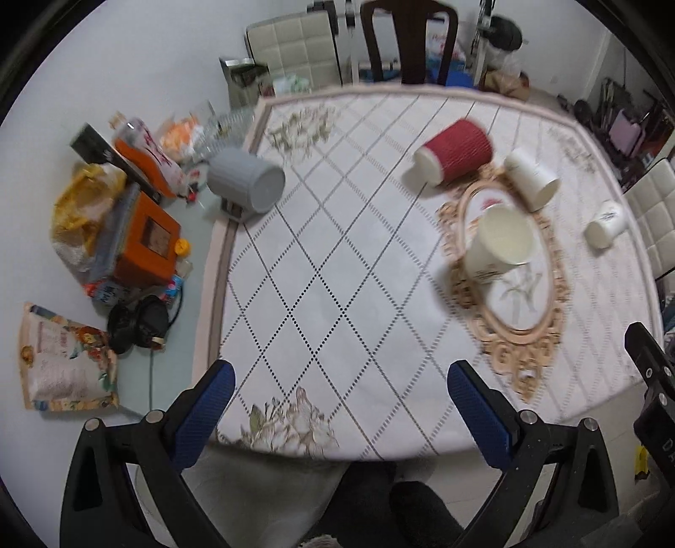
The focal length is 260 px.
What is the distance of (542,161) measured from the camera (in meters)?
0.356

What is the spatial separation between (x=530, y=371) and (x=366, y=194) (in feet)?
1.109

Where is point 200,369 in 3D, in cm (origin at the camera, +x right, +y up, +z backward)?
(-19.3, -11.6, -30.9)

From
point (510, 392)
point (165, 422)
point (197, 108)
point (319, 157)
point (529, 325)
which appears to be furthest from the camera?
point (197, 108)

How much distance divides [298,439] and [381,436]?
98 millimetres

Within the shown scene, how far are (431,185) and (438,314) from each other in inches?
7.80

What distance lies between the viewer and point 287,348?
0.306 meters

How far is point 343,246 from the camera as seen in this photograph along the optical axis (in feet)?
1.117

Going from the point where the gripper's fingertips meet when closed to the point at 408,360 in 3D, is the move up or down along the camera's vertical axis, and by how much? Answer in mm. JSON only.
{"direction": "down", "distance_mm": 52}

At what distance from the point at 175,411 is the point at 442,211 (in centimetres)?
37.2

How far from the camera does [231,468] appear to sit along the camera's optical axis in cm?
40.6

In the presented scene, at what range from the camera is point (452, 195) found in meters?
0.348

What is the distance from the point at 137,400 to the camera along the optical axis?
12.06 inches

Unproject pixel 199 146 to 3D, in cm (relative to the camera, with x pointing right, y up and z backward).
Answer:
(-30.8, 30.7, -45.1)

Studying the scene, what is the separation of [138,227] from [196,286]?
5.20 inches

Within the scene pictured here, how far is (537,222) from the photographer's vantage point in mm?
316

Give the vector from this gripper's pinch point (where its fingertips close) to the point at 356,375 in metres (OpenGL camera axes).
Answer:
(0.020, -0.068, -0.155)

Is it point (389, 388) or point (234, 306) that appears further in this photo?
point (234, 306)

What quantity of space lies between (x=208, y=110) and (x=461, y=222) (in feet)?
1.989

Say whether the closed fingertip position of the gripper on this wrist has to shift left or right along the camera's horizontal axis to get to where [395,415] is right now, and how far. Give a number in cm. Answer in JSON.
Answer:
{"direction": "right", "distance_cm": 6.4}

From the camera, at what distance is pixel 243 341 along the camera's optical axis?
12.42 inches

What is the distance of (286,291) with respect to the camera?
1.084 feet

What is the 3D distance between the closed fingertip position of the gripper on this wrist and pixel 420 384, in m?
0.187

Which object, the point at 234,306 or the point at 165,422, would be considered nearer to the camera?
the point at 165,422

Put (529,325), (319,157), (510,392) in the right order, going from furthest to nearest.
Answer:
(319,157), (529,325), (510,392)

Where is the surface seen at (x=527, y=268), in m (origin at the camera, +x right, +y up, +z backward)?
(0.267, 0.024, -0.297)

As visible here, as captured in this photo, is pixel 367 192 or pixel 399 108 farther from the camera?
pixel 399 108
